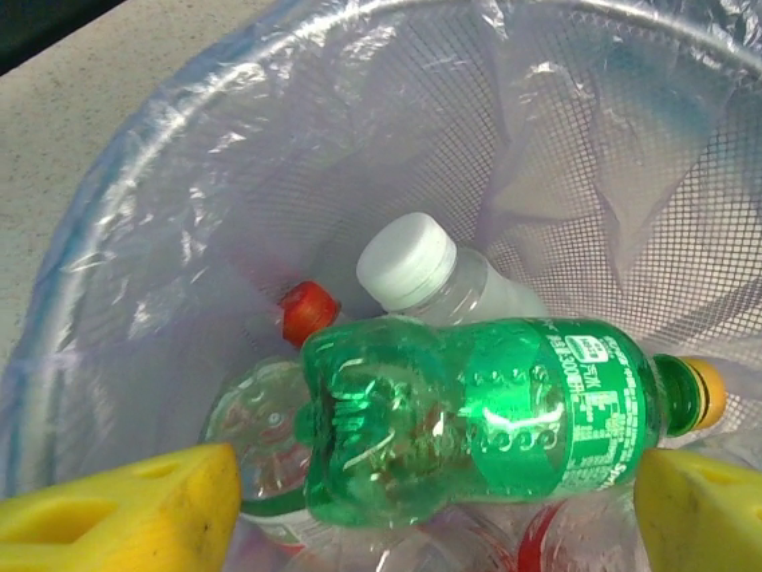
Picture a shutter sliding down over the image from the top. Which gets covered first: the green bottle at 423,418 or the white-capped bottle at 426,277? the white-capped bottle
If you slide a card upward over the picture from the bottom, which of the green bottle at 423,418 or the white-capped bottle at 426,277 disappears later? the white-capped bottle
